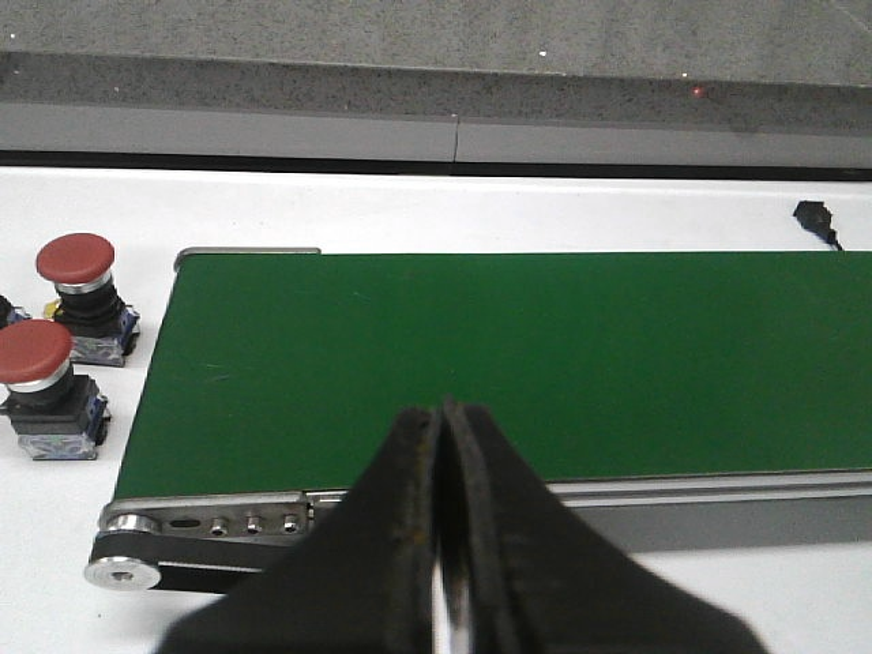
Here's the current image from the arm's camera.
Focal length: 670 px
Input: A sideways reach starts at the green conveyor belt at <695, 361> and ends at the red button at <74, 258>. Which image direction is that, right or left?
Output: left
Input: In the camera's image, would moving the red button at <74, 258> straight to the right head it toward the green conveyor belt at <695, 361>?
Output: yes
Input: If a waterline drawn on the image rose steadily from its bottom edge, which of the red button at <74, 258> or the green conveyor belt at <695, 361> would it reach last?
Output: the red button
